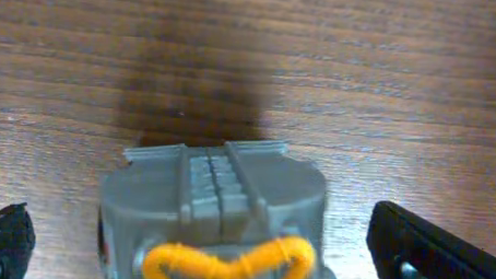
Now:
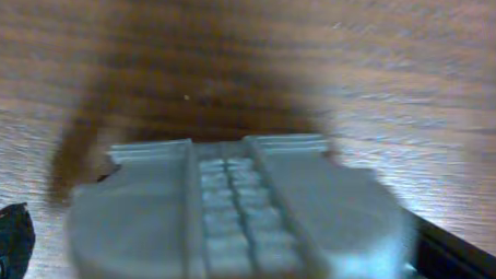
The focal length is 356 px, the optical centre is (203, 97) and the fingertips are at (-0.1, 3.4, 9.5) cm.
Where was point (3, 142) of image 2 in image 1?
[32, 150]
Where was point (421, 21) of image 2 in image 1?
[367, 52]
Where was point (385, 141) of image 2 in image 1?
[343, 149]
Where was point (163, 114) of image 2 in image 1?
[163, 127]
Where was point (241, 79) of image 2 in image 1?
[226, 99]
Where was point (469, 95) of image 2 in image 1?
[411, 111]
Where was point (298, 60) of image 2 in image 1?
[271, 83]
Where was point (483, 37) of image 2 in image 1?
[418, 65]
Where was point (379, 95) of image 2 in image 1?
[337, 111]
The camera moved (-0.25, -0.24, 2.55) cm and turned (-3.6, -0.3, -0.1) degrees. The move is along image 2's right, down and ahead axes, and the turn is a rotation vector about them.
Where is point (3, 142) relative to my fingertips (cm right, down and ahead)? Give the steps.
Match in image 1: (32, 150)
Lens distortion: small
Corrected for the turn = (32, 150) rotated by (3.6, 0.3, 0.1) degrees = (35, 127)
Parallax in x = 35 - 3 = 32 px
Pixels from centre = 35 - 203 = -168 px
Depth = (focal length · move right - pixels from centre · move ahead) / parallax = (356 · (-0.25) - (-168) · 2.55) / 32 = (-89 - (-428.4)) / 32 = 339.4 / 32 = 10.6 cm
Right of the camera = (x - centre x) · depth / focal length = (3 - 203) · 10.6 / 356 = -6.0 cm
Down from the camera = (y - centre y) · depth / focal length = (142 - 97) · 10.6 / 356 = 1.3 cm
Offset = (right, down, depth) - fingertips = (-6.0, 1.3, 10.6) - (-0.1, 3.4, 9.5) = (-5.9, -2.1, 1.1) cm
Between the fingers? no
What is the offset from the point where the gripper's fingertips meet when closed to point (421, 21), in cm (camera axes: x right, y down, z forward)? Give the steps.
Match in image 1: (367, 52)
Lens distortion: small
Corrected for the turn = (367, 52) rotated by (3.6, 0.3, 0.1) degrees = (371, 29)
Parallax in x = 371 - 421 = -50 px
Pixels from centre = 371 - 203 = 168 px
Depth = (focal length · move right - pixels from centre · move ahead) / parallax = (356 · (-0.25) - 168 · 2.55) / (-50) = (-89 - 428.4) / (-50) = -517.4 / (-50) = 10.3 cm
Right of the camera = (x - centre x) · depth / focal length = (421 - 203) · 10.3 / 356 = 6.3 cm
Down from the camera = (y - centre y) · depth / focal length = (21 - 97) · 10.3 / 356 = -2.2 cm
Offset = (right, down, depth) - fingertips = (6.3, -2.2, 10.3) - (-0.1, 3.4, 9.5) = (6.4, -5.6, 0.8) cm
Between the fingers? no
